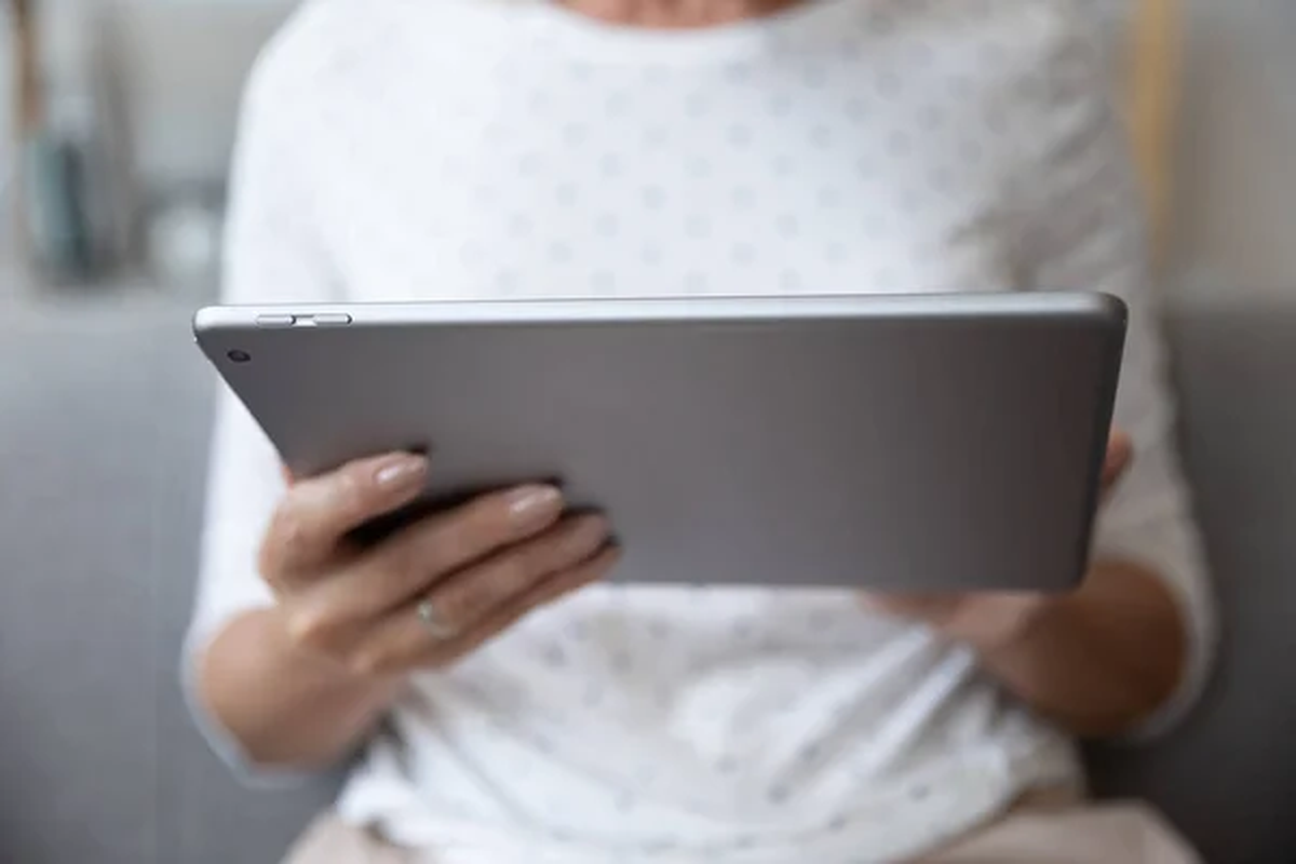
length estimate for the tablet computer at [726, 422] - 0.242 meters
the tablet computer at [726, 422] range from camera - 0.649 meters
